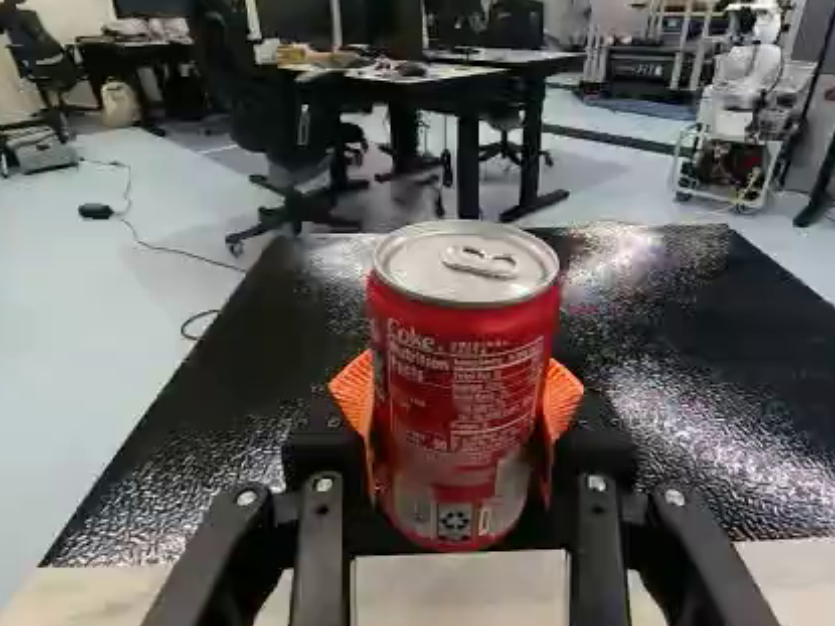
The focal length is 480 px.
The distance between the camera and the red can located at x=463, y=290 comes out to 12.8 centimetres.
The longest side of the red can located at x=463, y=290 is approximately 11.2 centimetres.
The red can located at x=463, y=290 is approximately 5.0 centimetres in width.
